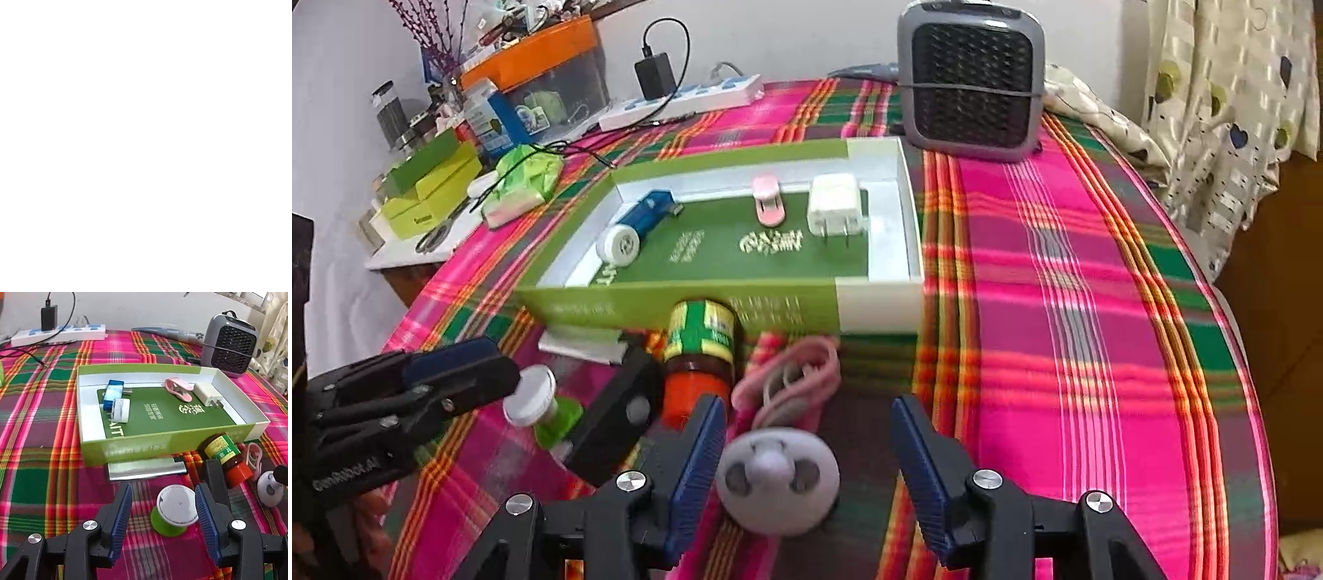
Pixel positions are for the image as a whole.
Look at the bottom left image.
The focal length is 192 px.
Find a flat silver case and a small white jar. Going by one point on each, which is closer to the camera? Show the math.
Flat silver case: at (146, 470), depth: about 17.5 cm
Small white jar: at (121, 410), depth: about 20.0 cm
Compare the depths: 17.5 < 20.0
Closer: flat silver case
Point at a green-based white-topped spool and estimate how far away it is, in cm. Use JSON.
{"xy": [177, 512], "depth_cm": 12.8}
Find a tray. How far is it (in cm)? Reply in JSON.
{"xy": [163, 442], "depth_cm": 18.1}
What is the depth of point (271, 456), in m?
0.240
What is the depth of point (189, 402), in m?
0.281
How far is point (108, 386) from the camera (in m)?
0.239
